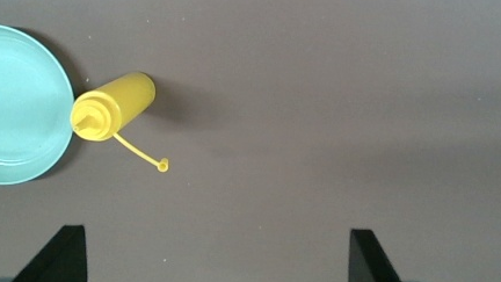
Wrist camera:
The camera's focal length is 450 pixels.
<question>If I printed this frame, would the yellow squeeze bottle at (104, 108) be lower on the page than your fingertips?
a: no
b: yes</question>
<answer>a</answer>
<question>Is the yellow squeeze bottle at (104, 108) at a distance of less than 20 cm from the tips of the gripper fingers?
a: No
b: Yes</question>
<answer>a</answer>
